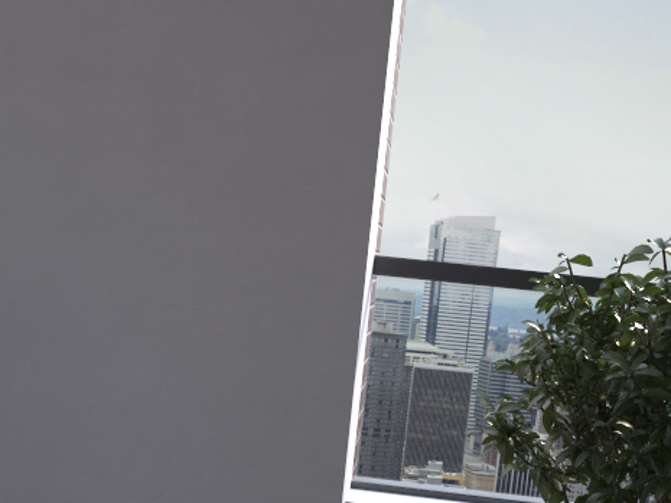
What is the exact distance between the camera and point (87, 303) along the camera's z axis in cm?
298

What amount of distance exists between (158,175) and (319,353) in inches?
22.0

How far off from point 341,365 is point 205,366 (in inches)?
12.5

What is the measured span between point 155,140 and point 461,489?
117cm

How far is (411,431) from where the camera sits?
3.27 metres

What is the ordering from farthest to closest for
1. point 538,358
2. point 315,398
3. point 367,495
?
1. point 367,495
2. point 315,398
3. point 538,358

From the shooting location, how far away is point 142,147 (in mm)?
2977

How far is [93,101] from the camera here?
299 centimetres

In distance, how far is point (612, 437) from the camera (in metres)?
2.55

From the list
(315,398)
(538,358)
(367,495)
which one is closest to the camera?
(538,358)

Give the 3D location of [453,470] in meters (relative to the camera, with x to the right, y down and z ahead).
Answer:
(0.30, 0.56, 3.26)

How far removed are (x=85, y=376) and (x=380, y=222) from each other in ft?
2.99

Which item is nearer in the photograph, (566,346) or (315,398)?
(566,346)

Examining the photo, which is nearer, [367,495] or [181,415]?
[181,415]

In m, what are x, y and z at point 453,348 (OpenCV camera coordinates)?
(0.30, 0.25, 3.26)

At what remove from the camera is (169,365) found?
9.73ft

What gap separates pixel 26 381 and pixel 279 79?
921 millimetres

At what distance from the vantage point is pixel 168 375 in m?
2.97

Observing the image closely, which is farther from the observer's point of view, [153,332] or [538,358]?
[153,332]

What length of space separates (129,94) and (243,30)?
30 centimetres

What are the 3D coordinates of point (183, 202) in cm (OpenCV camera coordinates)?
(-35, -11, 297)

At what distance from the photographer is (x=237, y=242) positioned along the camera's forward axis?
2.96m

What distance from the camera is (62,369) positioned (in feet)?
9.79
